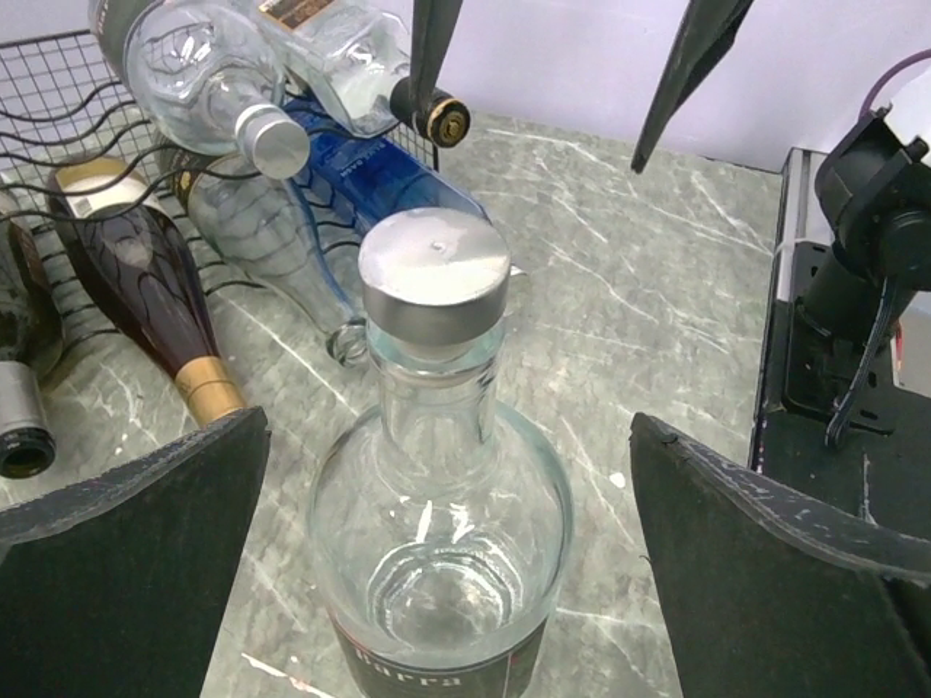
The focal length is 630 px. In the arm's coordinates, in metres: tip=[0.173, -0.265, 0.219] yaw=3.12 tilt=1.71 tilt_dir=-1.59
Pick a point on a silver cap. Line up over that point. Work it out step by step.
Silver cap: at (434, 253)
Going straight down, the gripper lands at: (447, 426)
Gap right in the image ~ -0.002 m
Gap up in the image ~ 0.017 m
Image right, in the arm's axes = (cos(yaw), sin(yaw)) = (cos(3.12), sin(3.12)) = (-1.000, 0.022)
Image up, in the arm's axes = (-sin(yaw), cos(yaw)) = (-0.022, -1.000)
Move = gap right * image right + gap up * image up = -0.002 * (-1.000, 0.022) + 0.017 * (-0.022, -1.000) = (0.002, -0.017) m
Goal = tip + move = (0.173, -0.265) + (0.002, -0.017) = (0.175, -0.282) m
Length of the move = sqrt(0.002**2 + (-0.017)**2) = 0.017 m
Lined up before moving (within 0.02 m)? 0.017 < 0.02, so yes
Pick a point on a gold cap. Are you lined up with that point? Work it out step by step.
Gold cap: at (205, 386)
Going straight down, the gripper lands at: (447, 426)
Gap right in the image ~ -0.138 m
Gap up in the image ~ 0.138 m
Image right, in the arm's axes = (cos(yaw), sin(yaw)) = (cos(3.12), sin(3.12)) = (-1.000, 0.022)
Image up, in the arm's axes = (-sin(yaw), cos(yaw)) = (-0.022, -1.000)
Move = gap right * image right + gap up * image up = -0.138 * (-1.000, 0.022) + 0.138 * (-0.022, -1.000) = (0.135, -0.141) m
Goal = tip + move = (0.173, -0.265) + (0.135, -0.141) = (0.308, -0.406) m
Length of the move = sqrt(0.135**2 + (-0.141)**2) = 0.195 m
Lined up (within 0.02 m)? 0.195 >= 0.02, so no
